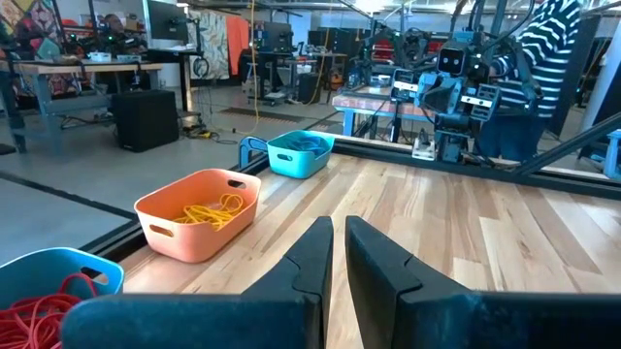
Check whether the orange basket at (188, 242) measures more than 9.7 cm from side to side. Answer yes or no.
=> Yes
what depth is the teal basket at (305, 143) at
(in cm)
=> Approximately 71.9 cm.
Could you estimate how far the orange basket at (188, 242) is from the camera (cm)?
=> 34.0 cm.
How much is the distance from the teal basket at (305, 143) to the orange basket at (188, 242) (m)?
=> It comes to 0.423 m.
